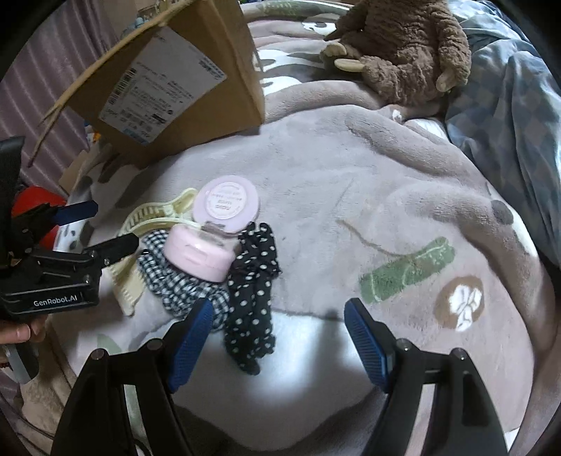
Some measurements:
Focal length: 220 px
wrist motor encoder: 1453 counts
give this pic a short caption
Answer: small accessories piled on a soft blanket
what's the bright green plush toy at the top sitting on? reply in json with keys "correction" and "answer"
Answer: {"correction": "the plush toy is brown, not bright green", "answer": "a blanket"}
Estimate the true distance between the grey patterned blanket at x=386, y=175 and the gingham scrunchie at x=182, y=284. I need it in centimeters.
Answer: 17.5
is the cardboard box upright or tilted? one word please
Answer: tilted
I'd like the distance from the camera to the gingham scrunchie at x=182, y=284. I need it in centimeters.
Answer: 13.7
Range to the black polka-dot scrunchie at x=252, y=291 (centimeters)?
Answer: 13.2
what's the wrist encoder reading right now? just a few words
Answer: 1453 counts
